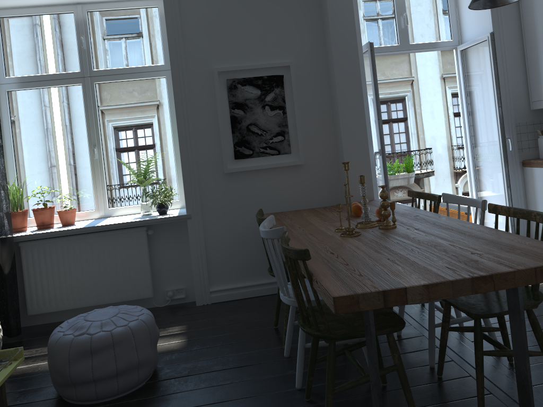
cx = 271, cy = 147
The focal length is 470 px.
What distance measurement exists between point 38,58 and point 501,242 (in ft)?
13.1

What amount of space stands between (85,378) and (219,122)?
213 centimetres

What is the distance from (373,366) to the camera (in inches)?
67.8

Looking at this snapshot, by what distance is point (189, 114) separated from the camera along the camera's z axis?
390 centimetres

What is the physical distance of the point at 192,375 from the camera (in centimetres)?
267

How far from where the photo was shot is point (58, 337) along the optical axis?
2.54 meters

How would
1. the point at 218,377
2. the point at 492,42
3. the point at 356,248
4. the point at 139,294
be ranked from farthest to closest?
the point at 492,42 → the point at 139,294 → the point at 218,377 → the point at 356,248

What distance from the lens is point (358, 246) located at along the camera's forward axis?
2.31m

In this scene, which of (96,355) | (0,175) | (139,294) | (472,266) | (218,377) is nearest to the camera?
(472,266)

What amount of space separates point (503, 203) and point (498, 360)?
1232 cm

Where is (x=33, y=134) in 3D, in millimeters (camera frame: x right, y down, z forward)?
(-2155, -122, 4222)

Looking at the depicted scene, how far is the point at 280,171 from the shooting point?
4.02 metres

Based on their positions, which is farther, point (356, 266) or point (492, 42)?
point (492, 42)

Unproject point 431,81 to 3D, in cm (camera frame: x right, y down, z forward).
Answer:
(442, -183, 1292)

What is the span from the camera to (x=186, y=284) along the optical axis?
4.01m

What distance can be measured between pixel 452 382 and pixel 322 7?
2968mm

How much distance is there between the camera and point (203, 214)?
3927 mm

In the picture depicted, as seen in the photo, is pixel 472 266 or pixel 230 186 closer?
pixel 472 266

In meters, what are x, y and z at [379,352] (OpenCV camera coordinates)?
(0.53, 1.01, 2.30)

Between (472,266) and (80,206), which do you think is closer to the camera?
(472,266)

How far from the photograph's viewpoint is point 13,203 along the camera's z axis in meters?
3.97

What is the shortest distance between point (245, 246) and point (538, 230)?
2359 millimetres

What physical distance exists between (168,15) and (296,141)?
1501 millimetres
